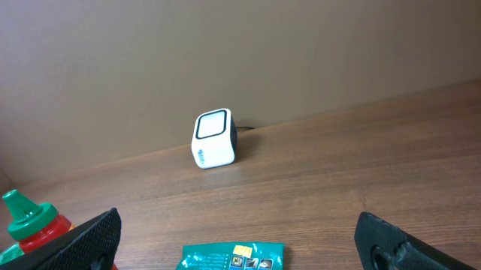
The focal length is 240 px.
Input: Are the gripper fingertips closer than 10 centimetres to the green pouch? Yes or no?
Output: no
